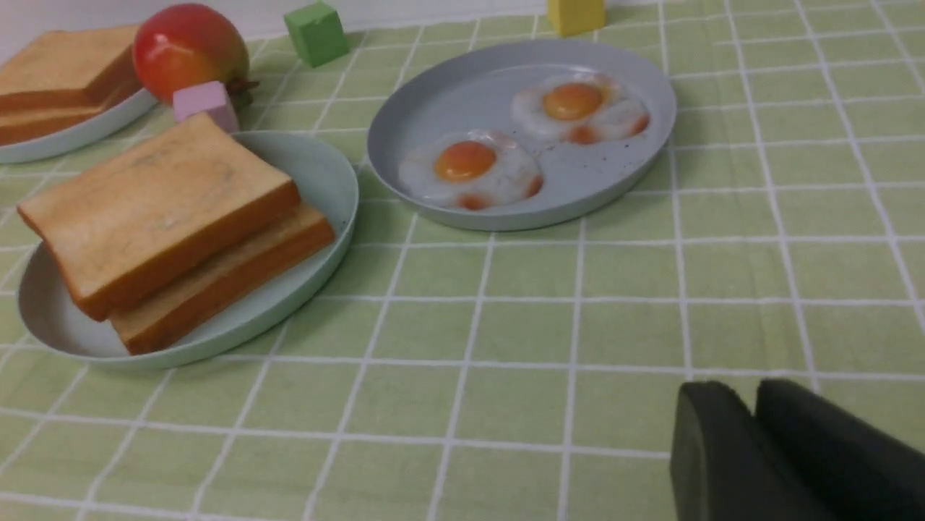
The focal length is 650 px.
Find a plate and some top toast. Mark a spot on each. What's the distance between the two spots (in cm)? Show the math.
Plate: at (454, 100), depth ~ 45.3 cm
Top toast: at (136, 219), depth ~ 33.7 cm
Difference in the image plane ~ 18.3 cm
Depth difference = 45.3 - 33.7 = 11.6 cm
Straight-line distance = sqrt(difference in the image plane**2 + depth difference**2) = sqrt(18.3**2 + 11.6**2) = 21.7 cm
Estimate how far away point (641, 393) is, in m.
0.270
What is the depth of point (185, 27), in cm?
45.0
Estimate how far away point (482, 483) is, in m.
0.253
